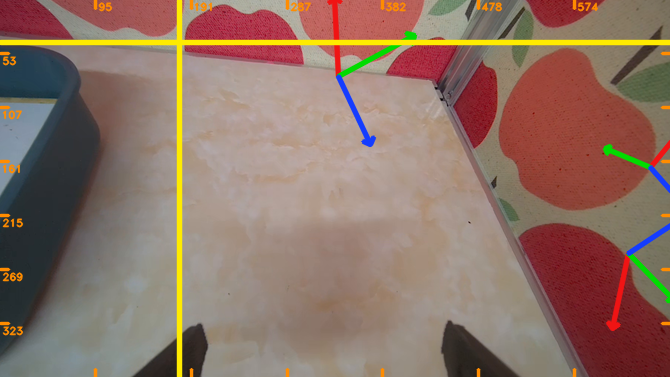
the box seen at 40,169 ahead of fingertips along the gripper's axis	0.098 m
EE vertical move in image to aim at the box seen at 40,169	up
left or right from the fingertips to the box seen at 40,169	left
